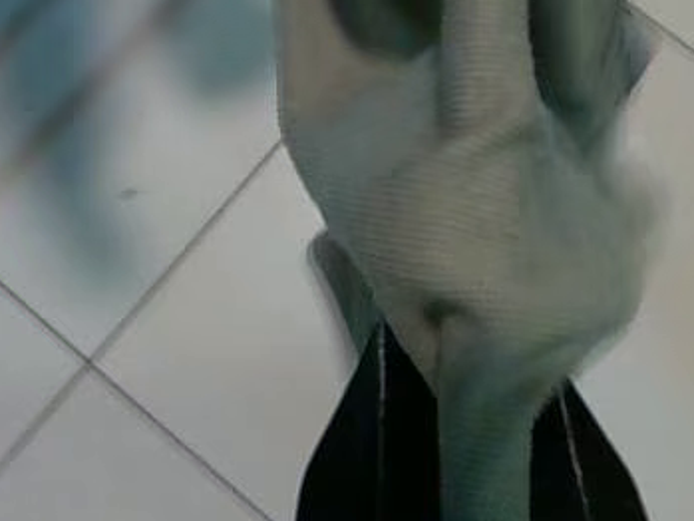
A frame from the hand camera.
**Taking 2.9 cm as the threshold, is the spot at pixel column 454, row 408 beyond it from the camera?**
yes

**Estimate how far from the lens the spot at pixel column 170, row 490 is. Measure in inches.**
28.6 in

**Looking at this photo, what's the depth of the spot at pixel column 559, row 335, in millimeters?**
67 mm

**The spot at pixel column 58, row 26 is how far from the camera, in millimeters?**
845 mm

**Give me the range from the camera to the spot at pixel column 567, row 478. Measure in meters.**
0.070 m

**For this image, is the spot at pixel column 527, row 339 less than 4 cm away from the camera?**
no

